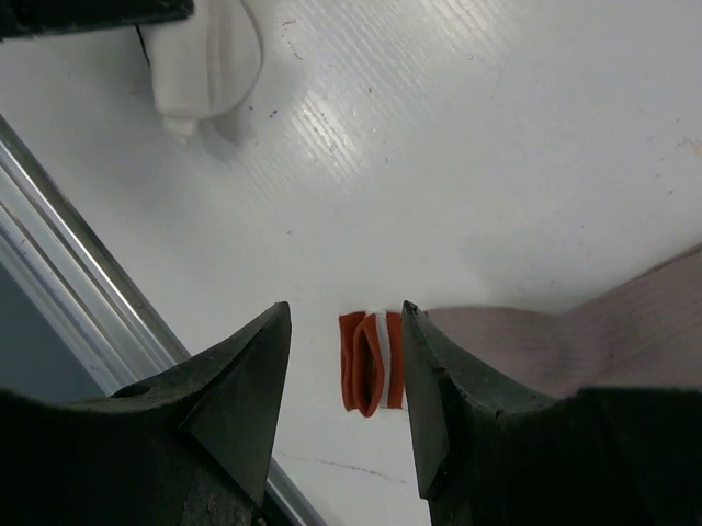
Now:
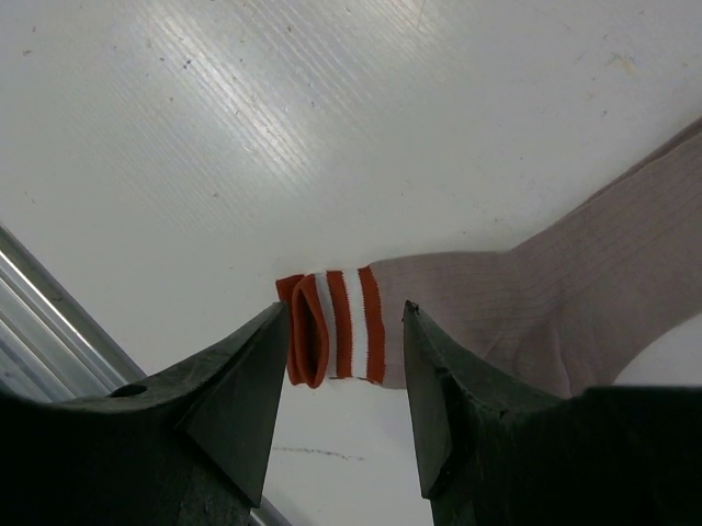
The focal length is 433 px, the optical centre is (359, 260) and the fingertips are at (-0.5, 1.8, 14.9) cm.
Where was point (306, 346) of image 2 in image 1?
[362, 379]
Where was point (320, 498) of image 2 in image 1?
[361, 511]
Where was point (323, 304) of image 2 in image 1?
[381, 342]
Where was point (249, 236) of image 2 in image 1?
[317, 272]
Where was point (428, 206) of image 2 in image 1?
[487, 262]
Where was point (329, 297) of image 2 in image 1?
[387, 336]
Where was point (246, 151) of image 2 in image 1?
[320, 196]
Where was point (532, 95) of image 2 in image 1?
[599, 169]
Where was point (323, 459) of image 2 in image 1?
[366, 477]
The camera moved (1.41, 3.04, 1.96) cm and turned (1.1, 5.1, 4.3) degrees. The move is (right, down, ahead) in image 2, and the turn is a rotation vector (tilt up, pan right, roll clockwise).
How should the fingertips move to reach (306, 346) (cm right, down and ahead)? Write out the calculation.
Match in image 1: (362, 379)
Lens distortion: small
Without the rotation = (362, 379) rotated by (-1.1, -5.1, -4.3) degrees = (333, 389)
Shift in y = 389 - 346 = 43 px
Pixels from centre = 389 - 260 = 129 px
Depth = (focal length × move down - pixels from centre × move ahead) / shift = (433 × 3.04 - 129 × 1.96) / 43 = (1316.32 - 252.84) / 43 = 1063.48 / 43 = 24.7 cm
Right of the camera = (x - centre x) × depth / focal length = (306 - 359) × 24.7 / 433 = -3.0 cm
Down from the camera = (y - centre y) × depth / focal length = (346 - 260) × 24.7 / 433 = 4.9 cm
From the fingertips = (right, down, depth) - fingertips = (-3.0, 4.9, 24.7) - (-0.5, 1.8, 14.9) = (-2.5, 3.1, 9.8) cm
Between the fingers? no
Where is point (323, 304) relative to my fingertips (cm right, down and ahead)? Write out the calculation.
Match in image 1: (381, 342)
Lens distortion: small
Without the rotation = (381, 342) rotated by (-1.1, -5.1, -4.3) degrees = (349, 350)
Shift in y = 350 - 304 = 46 px
Pixels from centre = 350 - 260 = 90 px
Depth = (focal length × move down - pixels from centre × move ahead) / shift = (433 × 3.04 - 90 × 1.96) / 46 = (1316.32 - 176.4) / 46 = 1139.92 / 46 = 24.8 cm
Right of the camera = (x - centre x) × depth / focal length = (323 - 359) × 24.8 / 433 = -2.1 cm
Down from the camera = (y - centre y) × depth / focal length = (304 - 260) × 24.8 / 433 = 2.5 cm
From the fingertips = (right, down, depth) - fingertips = (-2.1, 2.5, 24.8) - (-0.5, 1.8, 14.9) = (-1.6, 0.7, 9.9) cm
Between the fingers? no
